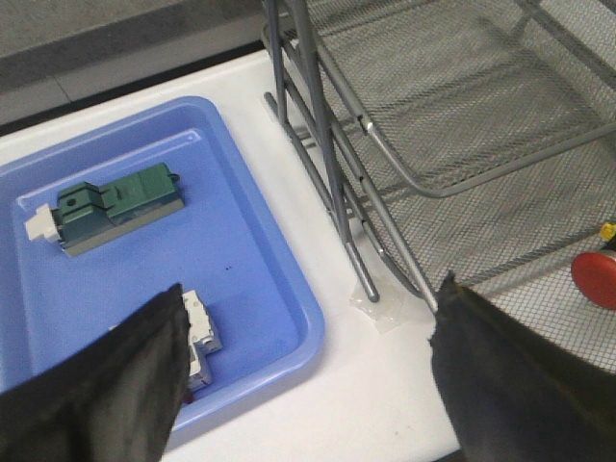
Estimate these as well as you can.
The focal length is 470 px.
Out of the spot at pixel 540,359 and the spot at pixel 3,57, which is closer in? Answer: the spot at pixel 540,359
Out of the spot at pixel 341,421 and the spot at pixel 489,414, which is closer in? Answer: the spot at pixel 489,414
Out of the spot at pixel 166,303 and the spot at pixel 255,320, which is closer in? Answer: the spot at pixel 166,303
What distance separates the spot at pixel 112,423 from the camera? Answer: 75mm
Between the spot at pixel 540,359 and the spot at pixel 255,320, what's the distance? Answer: 349mm
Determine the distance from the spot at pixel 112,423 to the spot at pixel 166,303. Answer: 29mm
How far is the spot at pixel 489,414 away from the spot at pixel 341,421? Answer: 298mm
